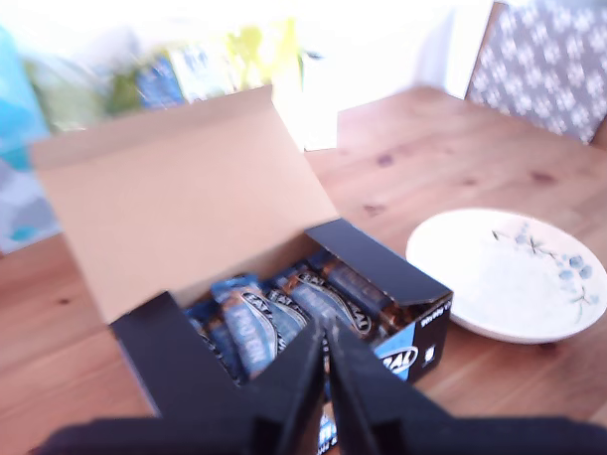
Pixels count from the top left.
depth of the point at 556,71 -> I'd estimate 798 millimeters.
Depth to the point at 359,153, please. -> Around 681 millimeters.
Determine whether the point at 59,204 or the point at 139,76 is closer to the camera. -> The point at 59,204 is nearer.
